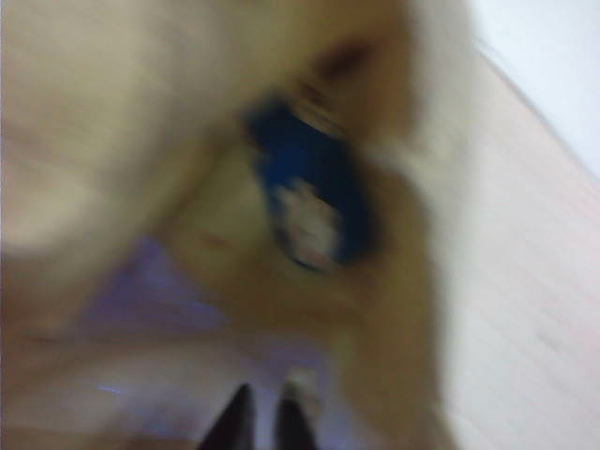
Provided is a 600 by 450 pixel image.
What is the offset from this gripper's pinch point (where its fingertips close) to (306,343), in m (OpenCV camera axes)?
(0.009, 0.031, 0.145)

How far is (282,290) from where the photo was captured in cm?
23.7

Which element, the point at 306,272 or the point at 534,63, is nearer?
the point at 306,272

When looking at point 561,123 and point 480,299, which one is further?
point 561,123

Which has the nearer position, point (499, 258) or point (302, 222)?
point (302, 222)

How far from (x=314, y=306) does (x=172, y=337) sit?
7.8cm

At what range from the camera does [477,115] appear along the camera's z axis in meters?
0.294

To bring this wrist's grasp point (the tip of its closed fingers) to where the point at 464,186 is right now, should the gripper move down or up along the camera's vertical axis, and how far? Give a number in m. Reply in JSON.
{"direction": "up", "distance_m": 0.062}

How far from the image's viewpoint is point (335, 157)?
241 millimetres

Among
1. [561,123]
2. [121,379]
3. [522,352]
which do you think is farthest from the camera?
[561,123]

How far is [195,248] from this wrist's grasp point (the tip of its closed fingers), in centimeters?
13.8

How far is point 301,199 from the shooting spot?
237 mm

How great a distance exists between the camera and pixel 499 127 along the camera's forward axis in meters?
0.294

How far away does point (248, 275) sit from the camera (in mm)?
231

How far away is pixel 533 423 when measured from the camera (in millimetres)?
240

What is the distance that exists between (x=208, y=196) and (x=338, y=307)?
0.314 feet

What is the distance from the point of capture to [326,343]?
242 millimetres

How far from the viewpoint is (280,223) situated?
0.235 m

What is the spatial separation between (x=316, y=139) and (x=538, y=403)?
0.196m

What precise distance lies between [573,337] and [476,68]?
19.0 centimetres

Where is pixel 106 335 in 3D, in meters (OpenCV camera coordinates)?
(-0.101, 0.057, 0.217)

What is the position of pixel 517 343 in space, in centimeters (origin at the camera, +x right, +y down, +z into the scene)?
(12.6, 7.1, 25.5)

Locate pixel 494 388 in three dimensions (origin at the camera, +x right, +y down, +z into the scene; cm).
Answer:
(10.9, 9.5, 24.8)

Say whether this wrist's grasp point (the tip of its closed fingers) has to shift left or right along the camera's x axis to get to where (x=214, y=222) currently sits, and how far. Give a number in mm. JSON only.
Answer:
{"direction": "left", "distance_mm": 39}

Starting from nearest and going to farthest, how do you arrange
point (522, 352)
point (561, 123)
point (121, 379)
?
point (121, 379)
point (522, 352)
point (561, 123)

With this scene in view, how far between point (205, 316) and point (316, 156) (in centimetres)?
10.6

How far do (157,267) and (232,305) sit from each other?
44 mm
